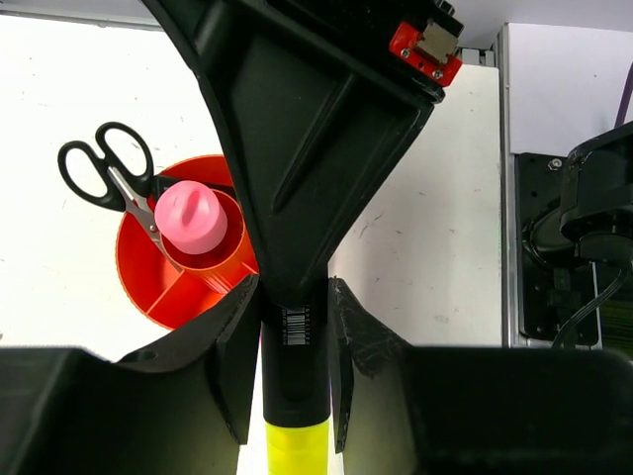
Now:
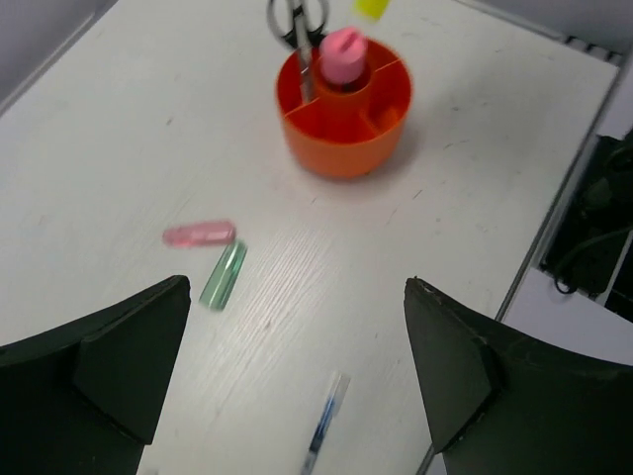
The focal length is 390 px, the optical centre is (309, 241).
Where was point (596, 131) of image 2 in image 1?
[508, 148]
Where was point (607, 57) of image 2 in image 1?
[481, 58]
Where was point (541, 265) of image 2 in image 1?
[522, 333]
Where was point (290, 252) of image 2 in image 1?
hidden
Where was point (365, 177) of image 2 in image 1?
hidden
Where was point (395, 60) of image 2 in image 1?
hidden
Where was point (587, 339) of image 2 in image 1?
hidden
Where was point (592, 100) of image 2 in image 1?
[490, 114]
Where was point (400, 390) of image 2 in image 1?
out of view
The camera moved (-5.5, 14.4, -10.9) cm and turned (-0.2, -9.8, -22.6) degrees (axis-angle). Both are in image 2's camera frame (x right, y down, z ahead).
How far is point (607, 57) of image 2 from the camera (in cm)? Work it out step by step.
Match in image 1: (481, 58)
Lens distortion: small
With the camera's turn undone = (481, 58) rotated by (0.2, 9.8, 22.6) degrees = (634, 139)
Shift in y = 139 - 57 = 82 px
Pixels from centre = 139 - 241 = -102 px
Depth = (focal length * move down - pixels from centre * move ahead) / shift = (390 * 14.4 - (-102) * (-10.9)) / 82 = (5616 - 1111.8) / 82 = 4504.2 / 82 = 54.9 cm
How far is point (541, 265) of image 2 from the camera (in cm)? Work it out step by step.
Match in image 1: (522, 333)
Lens distortion: small
With the camera's turn undone = (522, 333) rotated by (0.2, 9.8, 22.6) degrees = (556, 438)
Shift in y = 438 - 265 = 173 px
Pixels from centre = 438 - 241 = 197 px
Depth = (focal length * move down - pixels from centre * move ahead) / shift = (390 * 14.4 - 197 * (-10.9)) / 173 = (5616 - (-2147.3)) / 173 = 7763.3 / 173 = 44.9 cm
